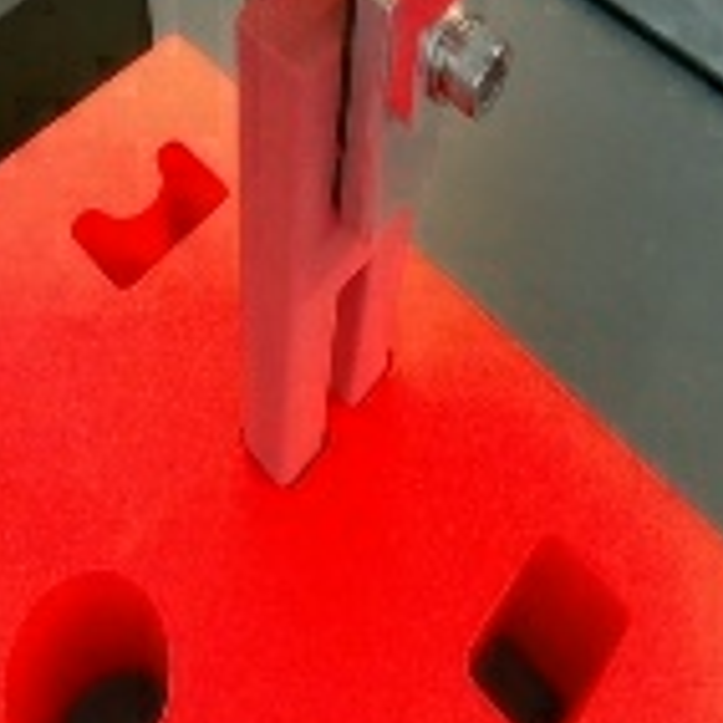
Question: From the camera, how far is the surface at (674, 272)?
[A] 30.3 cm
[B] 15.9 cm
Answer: [A] 30.3 cm

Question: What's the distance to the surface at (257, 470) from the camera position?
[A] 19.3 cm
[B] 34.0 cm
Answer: [A] 19.3 cm

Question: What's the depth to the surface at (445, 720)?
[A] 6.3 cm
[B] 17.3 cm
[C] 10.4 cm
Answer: [B] 17.3 cm

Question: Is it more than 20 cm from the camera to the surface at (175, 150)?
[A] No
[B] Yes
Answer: [B] Yes

